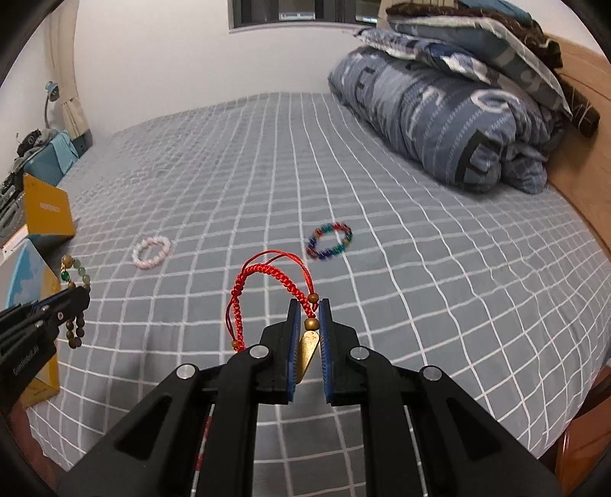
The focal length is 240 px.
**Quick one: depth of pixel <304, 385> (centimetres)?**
Approximately 18.6 cm.

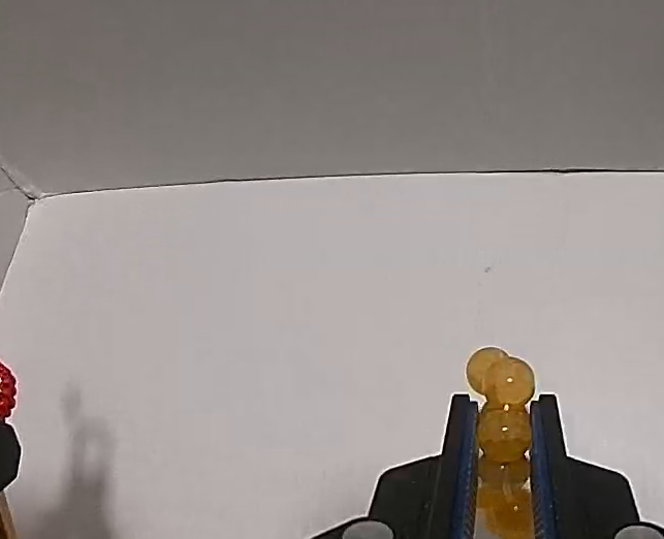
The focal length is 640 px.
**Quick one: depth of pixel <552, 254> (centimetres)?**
Approximately 21.0 cm.

